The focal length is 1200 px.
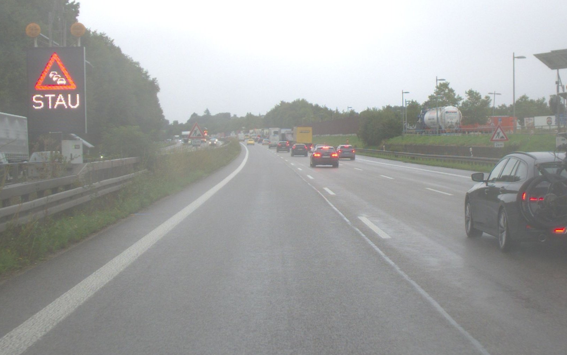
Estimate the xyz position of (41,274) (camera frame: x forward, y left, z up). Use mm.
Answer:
(14627, 2946, -1172)

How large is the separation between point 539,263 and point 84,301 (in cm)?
613

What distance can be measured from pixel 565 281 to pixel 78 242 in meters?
7.20

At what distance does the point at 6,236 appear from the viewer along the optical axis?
1463 centimetres

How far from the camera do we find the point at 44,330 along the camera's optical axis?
1013 centimetres

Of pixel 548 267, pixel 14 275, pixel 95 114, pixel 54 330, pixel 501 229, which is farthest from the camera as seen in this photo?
pixel 95 114

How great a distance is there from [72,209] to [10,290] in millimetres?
7166

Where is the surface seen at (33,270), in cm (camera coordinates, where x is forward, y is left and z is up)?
(1492, 310, -114)

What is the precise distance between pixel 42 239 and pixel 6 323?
5.67 metres

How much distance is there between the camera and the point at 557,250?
15.3m

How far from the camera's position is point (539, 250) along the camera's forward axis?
599 inches

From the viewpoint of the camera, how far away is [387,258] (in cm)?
1685

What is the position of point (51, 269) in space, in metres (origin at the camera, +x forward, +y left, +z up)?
(15.15, 2.93, -1.16)

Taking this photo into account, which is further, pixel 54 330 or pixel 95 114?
pixel 95 114

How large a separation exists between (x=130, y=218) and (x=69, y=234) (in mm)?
6426

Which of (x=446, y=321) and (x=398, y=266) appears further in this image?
(x=398, y=266)

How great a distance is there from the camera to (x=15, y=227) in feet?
50.7

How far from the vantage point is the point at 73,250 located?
17.6 m

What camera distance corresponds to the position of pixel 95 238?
19526 mm

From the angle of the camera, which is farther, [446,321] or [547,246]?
[547,246]

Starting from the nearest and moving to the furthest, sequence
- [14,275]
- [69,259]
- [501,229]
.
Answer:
[14,275] < [69,259] < [501,229]

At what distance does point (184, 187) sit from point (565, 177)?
26012 mm

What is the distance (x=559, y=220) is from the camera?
15227 millimetres
